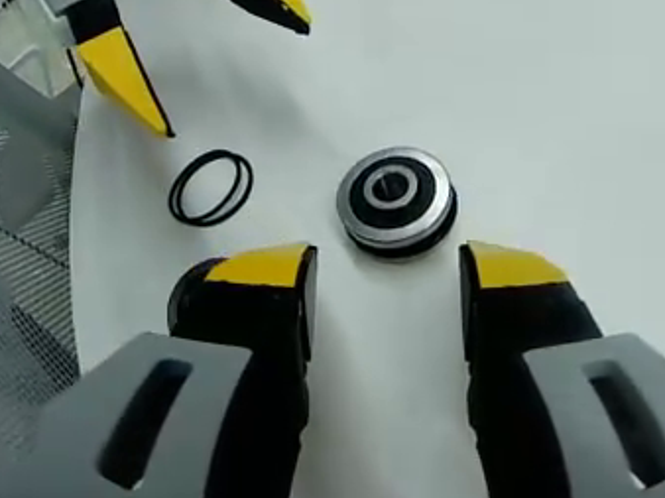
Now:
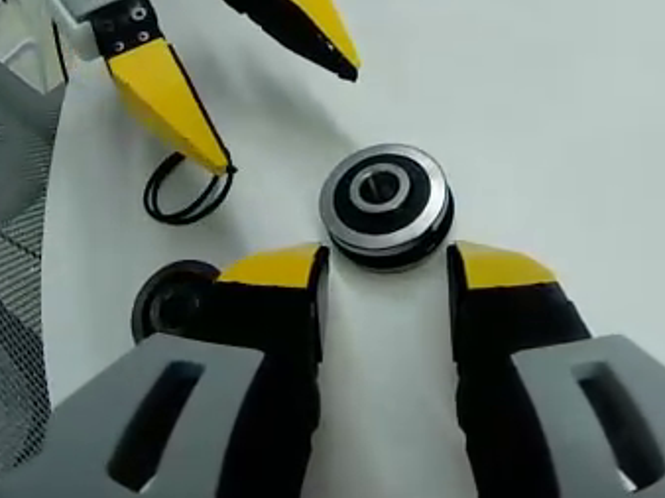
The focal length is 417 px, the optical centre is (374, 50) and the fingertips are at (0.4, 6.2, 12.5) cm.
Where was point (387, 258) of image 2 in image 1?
[398, 249]
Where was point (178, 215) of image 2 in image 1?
[203, 217]
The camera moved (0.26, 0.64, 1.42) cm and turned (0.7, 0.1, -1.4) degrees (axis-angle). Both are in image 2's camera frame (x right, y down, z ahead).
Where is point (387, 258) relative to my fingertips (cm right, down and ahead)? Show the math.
Match in image 1: (398, 249)
Lens distortion: too large to triangulate
Estimated depth ≈ 11.4 cm
Right of the camera ≈ 0.4 cm
Down from the camera ≈ 6.2 cm
From the fingertips = (right, down, depth) − fingertips = (0.4, 6.2, 11.4) − (0.4, 6.2, 12.5) = (0.0, 0.0, -1.1) cm
Between the fingers? yes
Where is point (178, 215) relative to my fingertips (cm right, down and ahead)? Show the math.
Match in image 1: (203, 217)
Lens distortion: too large to triangulate
Estimated depth ≈ 15.2 cm
Right of the camera ≈ -8.3 cm
Down from the camera ≈ 7.0 cm
From the fingertips = (right, down, depth) − fingertips = (-8.3, 7.0, 15.2) − (0.4, 6.2, 12.5) = (-8.7, 0.8, 2.7) cm
Between the fingers? no
